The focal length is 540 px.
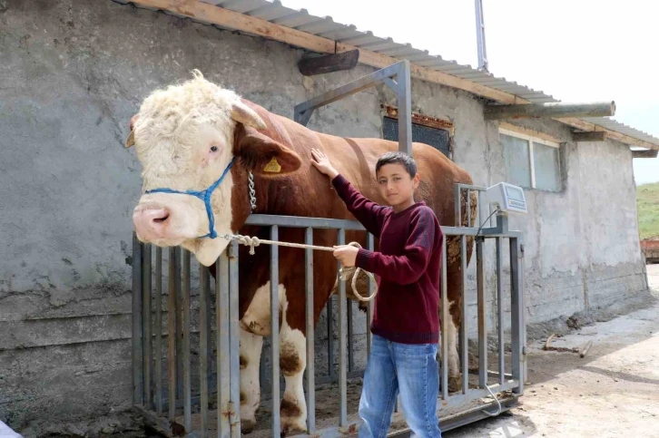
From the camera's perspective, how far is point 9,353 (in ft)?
10.8

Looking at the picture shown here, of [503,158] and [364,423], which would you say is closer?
[364,423]

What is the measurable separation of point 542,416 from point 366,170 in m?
2.19

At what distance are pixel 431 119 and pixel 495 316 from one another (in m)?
2.62

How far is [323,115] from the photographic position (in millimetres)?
5062

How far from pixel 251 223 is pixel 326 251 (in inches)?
26.0

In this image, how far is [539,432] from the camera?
356 centimetres

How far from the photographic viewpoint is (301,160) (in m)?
2.90

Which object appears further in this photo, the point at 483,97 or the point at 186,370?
the point at 483,97

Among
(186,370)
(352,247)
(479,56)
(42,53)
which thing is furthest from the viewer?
(479,56)

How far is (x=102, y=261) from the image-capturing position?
3.66 meters

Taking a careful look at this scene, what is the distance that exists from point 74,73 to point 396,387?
293cm

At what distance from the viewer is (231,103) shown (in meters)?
2.59

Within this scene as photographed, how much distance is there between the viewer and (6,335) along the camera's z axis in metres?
3.27

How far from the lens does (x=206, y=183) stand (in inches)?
96.2

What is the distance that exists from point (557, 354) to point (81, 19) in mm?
5774

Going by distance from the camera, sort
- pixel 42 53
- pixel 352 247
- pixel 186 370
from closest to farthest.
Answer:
pixel 352 247
pixel 186 370
pixel 42 53

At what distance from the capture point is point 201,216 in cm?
239

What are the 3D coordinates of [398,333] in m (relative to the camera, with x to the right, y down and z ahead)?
(0.31, 0.51, 2.38)

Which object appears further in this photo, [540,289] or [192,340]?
[540,289]

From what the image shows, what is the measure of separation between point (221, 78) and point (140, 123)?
2.06m

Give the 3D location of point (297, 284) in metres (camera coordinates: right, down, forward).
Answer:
(-0.18, 0.36, 2.99)

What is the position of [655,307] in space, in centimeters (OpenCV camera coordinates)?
(597, 163, 982)
